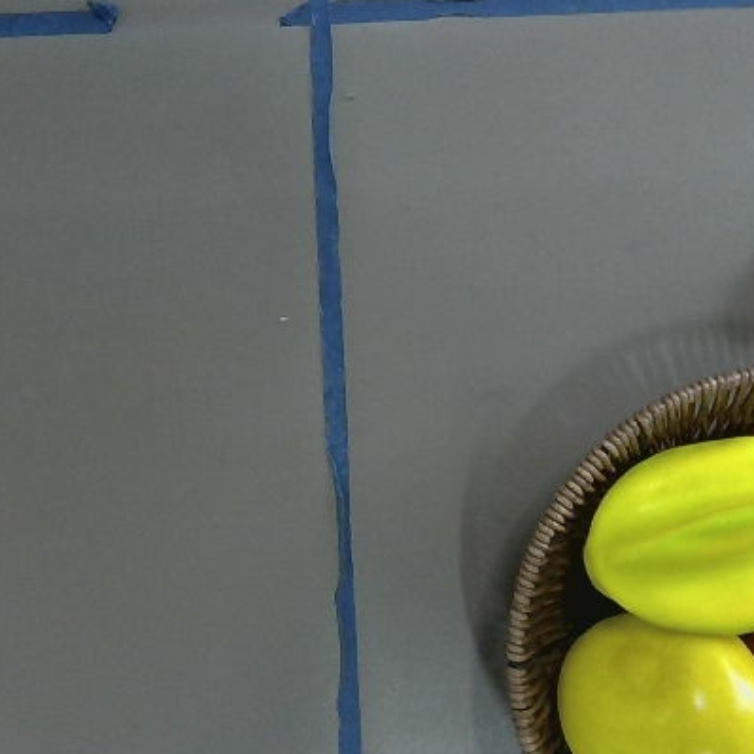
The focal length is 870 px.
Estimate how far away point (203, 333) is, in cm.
38.3
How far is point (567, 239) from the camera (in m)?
0.388
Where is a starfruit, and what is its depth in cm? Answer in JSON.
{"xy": [719, 537], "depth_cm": 32.1}
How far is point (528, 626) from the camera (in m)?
0.345
